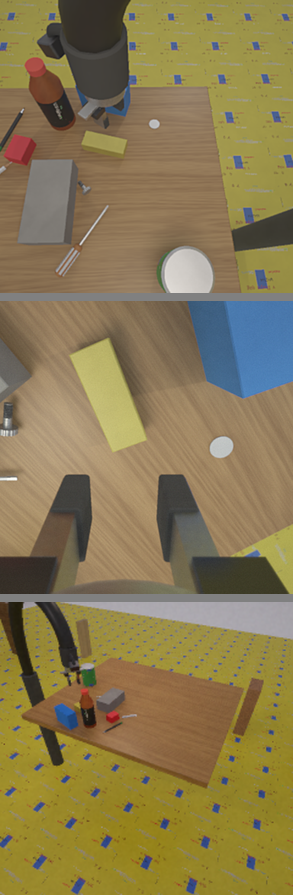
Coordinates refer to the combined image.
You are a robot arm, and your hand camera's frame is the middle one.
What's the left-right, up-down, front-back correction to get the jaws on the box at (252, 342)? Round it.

right 3in, up 2in and forward 3in

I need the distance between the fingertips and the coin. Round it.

7in

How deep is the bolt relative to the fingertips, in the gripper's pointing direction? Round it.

5in

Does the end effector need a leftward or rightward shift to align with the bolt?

left

